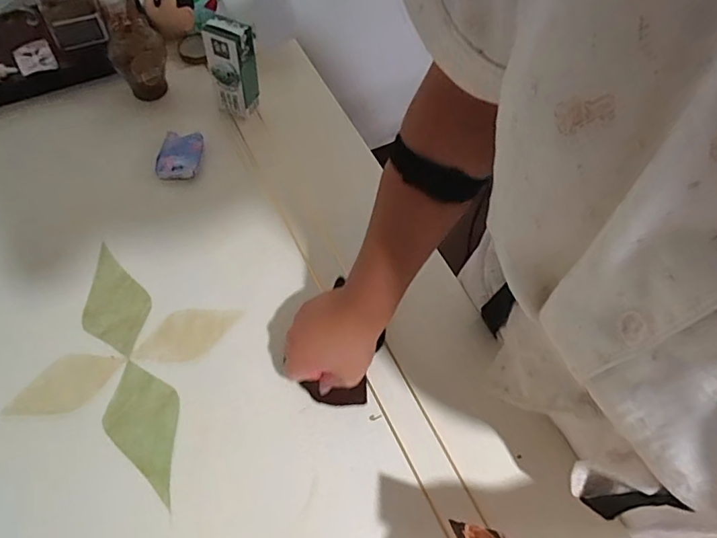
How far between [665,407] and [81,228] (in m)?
0.623

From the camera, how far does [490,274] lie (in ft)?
1.726

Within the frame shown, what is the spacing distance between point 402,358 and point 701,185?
1.439ft

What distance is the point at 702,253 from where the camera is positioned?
0.662 feet

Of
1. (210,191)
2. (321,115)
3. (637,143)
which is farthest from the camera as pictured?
(321,115)

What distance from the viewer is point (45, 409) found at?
1.647 ft

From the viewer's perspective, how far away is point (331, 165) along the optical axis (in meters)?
0.706

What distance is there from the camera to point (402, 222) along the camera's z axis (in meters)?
0.424

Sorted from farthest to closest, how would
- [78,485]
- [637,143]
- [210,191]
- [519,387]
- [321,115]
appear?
[321,115]
[210,191]
[78,485]
[519,387]
[637,143]

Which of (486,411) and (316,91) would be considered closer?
(486,411)

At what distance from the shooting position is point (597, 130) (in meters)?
0.205

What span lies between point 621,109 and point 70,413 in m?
0.559

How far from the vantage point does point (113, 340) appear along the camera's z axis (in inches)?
21.45

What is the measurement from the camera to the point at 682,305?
0.212 metres

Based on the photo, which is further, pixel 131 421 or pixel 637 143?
pixel 131 421

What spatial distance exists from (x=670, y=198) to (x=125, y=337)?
53.5 centimetres

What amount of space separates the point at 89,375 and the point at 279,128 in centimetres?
42.2

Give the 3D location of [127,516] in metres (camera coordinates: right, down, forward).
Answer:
(-0.226, 0.242, 0.458)

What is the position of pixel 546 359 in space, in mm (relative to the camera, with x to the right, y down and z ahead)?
(145, 70, 397)

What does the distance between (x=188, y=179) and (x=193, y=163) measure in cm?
2.4

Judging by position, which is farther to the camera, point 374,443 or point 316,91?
point 316,91

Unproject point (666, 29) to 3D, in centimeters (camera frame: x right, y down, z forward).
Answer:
(10.3, -8.1, 17.6)

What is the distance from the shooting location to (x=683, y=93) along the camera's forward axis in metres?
0.186
